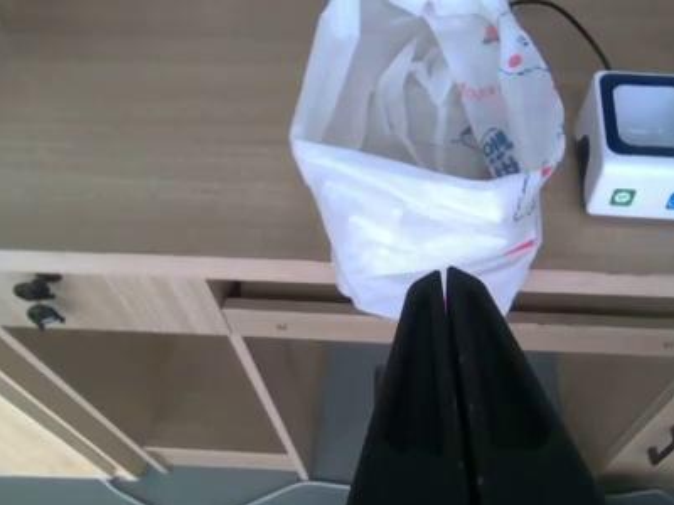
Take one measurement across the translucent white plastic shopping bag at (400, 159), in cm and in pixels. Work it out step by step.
True size ~ 18.2 cm
Endpoints: (297, 159), (560, 159)
Apparent size = 560 - 297 = 263 px
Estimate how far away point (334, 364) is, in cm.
123.5
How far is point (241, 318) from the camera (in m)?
0.563
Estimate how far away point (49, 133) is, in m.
0.548
